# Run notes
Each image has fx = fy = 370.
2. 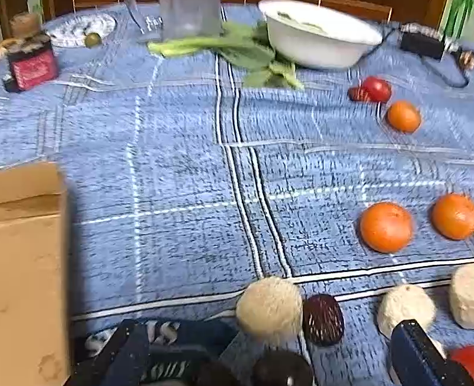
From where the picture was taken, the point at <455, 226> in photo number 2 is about 21.6 cm away.
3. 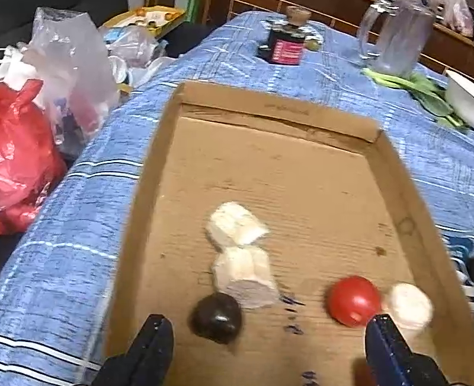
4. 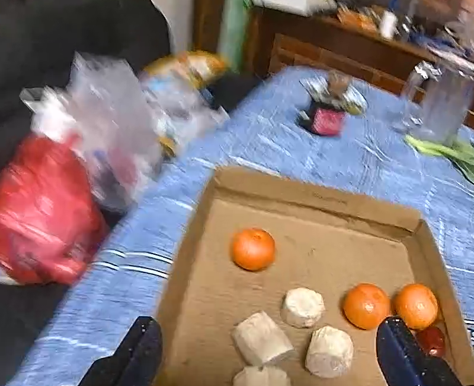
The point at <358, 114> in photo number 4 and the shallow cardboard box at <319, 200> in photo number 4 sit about 33.4 cm from each other.
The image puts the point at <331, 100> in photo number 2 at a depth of 34.0 cm.
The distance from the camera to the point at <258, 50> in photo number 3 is 51.2 cm.
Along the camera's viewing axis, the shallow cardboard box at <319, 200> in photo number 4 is 32.5 cm out.
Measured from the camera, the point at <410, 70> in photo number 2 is 43.8 cm away.
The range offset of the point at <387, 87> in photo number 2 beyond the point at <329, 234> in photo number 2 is 12.2 cm.
